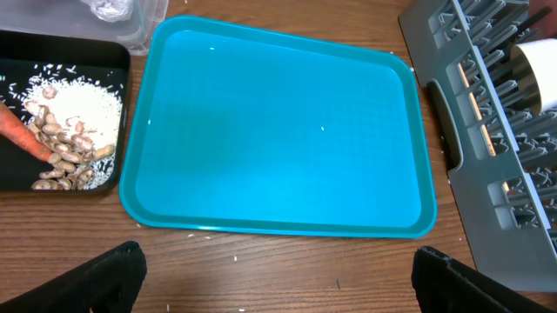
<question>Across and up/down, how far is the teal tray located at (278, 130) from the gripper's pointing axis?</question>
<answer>0.1 centimetres left / 6.8 centimetres down</answer>
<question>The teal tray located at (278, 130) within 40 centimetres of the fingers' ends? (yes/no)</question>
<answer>Yes</answer>
